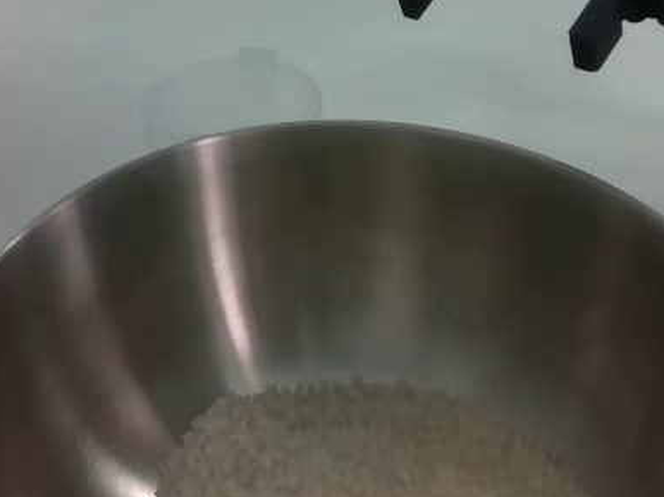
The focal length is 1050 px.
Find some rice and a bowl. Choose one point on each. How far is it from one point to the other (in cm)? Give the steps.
Rice: pixel (329, 449), depth: about 35.8 cm
Bowl: pixel (248, 260), depth: about 38.0 cm
Gap in the image plane: about 6.7 cm
Depth gap = 38.0 - 35.8 = 2.2 cm
Straight-line distance = sqrt(gap in the image plane^2 + depth gap^2) = sqrt(6.7^2 + 2.2^2) = 7.1 cm
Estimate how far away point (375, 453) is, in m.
0.356
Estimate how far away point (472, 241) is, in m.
0.366
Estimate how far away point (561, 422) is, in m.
0.345
